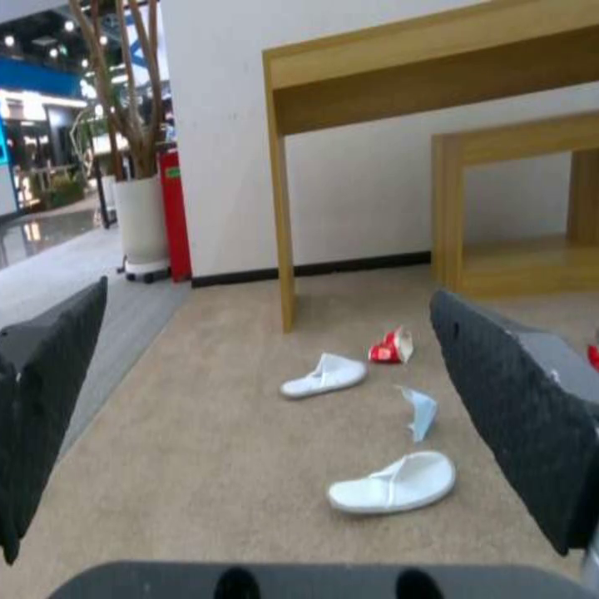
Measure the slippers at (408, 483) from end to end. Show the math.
Physical span ≈ 23.6 cm
Opposite edges: (339, 510), (453, 466)
Apparent span = sqrt((453 - 339)^2 + (510 - 466)^2) = 122 px
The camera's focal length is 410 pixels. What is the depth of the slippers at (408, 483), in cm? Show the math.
Distance from the camera = focal length * physical span / apparent span = 410 * 23.6 / 122 = 79.3 cm
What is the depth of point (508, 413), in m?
0.09
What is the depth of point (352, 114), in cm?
166.6
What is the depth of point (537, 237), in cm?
171.3
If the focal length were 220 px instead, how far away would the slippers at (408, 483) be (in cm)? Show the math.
Distance from the camera = focal length * physical span / apparent span = 220 * 23.6 / 122 = 42.6 cm
